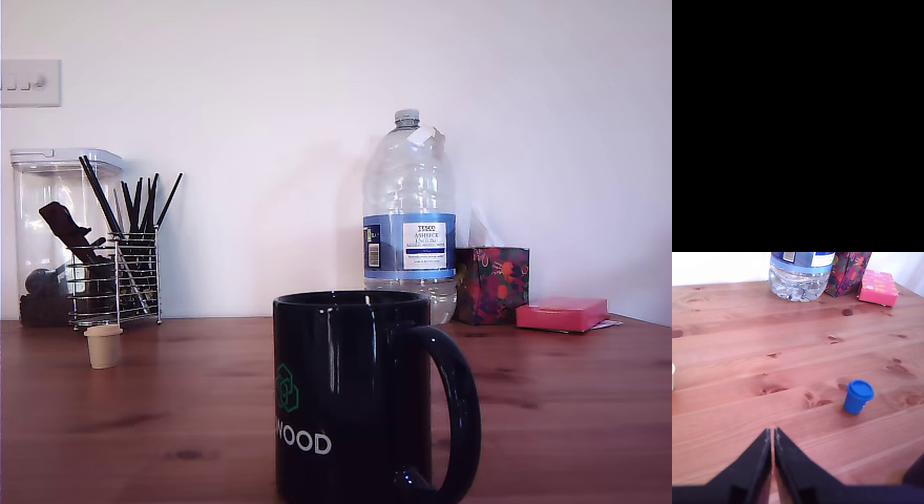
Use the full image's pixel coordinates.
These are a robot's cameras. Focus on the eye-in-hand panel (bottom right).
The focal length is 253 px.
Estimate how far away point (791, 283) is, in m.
0.609
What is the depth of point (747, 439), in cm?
32.4
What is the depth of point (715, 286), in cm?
65.6
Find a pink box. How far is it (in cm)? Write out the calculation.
Location: (878, 287)
Opposite edges: (861, 284), (898, 292)
Size in pixels = sqrt((898 - 861)^2 + (292 - 284)^2) = 38 px
Actual size: about 9.4 cm
Distance = focal length * actual size / size in pixels = 253 * 9.4 / 38 = 62.6 cm
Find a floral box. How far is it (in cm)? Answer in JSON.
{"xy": [849, 266], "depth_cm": 63.6}
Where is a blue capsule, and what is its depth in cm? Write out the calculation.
Location: (858, 396)
Opposite edges: (844, 408), (868, 383)
Size in pixels = sqrt((868 - 844)^2 + (408 - 383)^2) = 35 px
Actual size: about 5.0 cm
Distance = focal length * actual size / size in pixels = 253 * 5.0 / 35 = 36.1 cm
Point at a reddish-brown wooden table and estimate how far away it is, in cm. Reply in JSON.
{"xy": [749, 355], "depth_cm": 45.6}
